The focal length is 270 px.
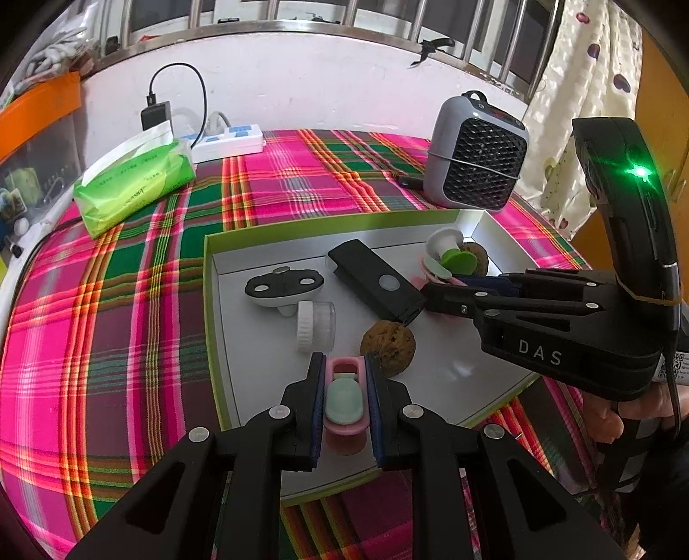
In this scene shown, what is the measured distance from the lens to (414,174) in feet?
1.09

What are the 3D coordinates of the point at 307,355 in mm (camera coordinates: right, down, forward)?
(-20, 34, 141)

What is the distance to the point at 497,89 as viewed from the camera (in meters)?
0.42

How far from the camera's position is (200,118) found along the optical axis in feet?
1.14

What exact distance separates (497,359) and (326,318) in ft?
0.40

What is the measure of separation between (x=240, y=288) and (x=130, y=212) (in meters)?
0.17

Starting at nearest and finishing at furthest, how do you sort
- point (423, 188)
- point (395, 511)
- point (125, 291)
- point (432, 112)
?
point (395, 511)
point (125, 291)
point (423, 188)
point (432, 112)

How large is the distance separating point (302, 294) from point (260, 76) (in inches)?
17.27

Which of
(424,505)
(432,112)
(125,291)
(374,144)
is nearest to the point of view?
(424,505)

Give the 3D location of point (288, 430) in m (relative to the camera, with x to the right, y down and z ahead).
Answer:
(-0.017, 0.042, 0.071)

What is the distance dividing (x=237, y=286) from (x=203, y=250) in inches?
1.92

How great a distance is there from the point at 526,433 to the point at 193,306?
230mm

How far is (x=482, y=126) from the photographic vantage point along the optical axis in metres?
0.20

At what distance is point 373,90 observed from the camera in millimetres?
402

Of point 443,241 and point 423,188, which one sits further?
point 423,188

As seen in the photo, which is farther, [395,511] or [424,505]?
[395,511]

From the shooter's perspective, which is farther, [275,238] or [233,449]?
[275,238]

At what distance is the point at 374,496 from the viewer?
0.10 metres

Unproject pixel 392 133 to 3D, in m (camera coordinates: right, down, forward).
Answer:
(0.102, -0.339, 0.487)

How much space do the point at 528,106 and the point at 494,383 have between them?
78.3 centimetres

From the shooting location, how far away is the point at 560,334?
69 mm

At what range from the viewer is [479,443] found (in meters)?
0.06

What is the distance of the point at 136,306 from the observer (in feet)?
0.46
